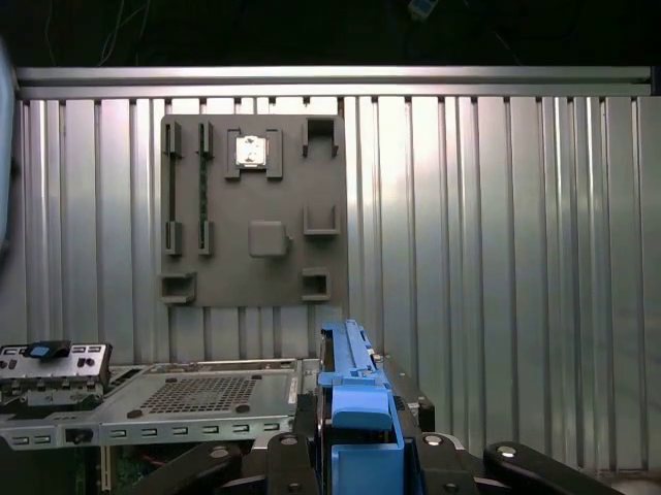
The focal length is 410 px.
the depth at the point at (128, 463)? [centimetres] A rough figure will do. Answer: Close to 44 cm.
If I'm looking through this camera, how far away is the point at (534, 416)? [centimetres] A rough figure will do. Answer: It's 48 cm away.
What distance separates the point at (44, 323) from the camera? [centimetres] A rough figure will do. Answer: Looks like 46 cm.
